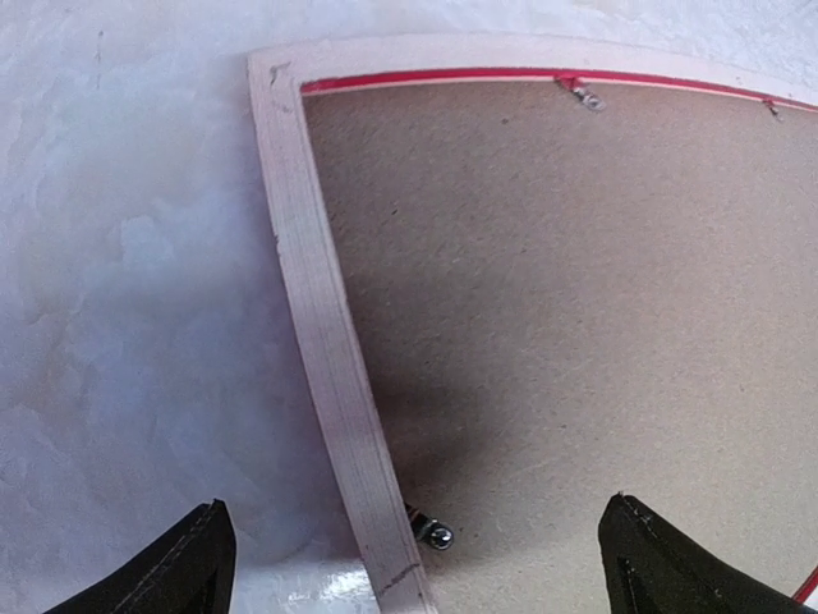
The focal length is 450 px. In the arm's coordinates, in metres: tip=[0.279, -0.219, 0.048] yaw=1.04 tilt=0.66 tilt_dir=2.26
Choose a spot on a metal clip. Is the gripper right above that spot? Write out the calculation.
Metal clip: pixel (571, 83)
Going straight down, the gripper lands at: (389, 501)
Error right in the picture ≈ 0.081 m
Error up in the picture ≈ 0.156 m
Picture right, in the arm's axes = (cos(yaw), sin(yaw)) = (cos(1.04), sin(1.04)) = (0.506, 0.862)
Picture up, in the arm's axes = (-sin(yaw), cos(yaw)) = (-0.862, 0.506)
Move = error right × picture right + error up × picture up = 0.081 × (0.506, 0.862) + 0.156 × (-0.862, 0.506) = (-0.093, 0.149) m
Goal = tip + move = (0.279, -0.219) + (-0.093, 0.149) = (0.186, -0.070) m
Distance to move = √((-0.093)² + 0.149²) = 0.176 m
Lined up (within 0.02 m)? 0.176 ≥ 0.02, so no
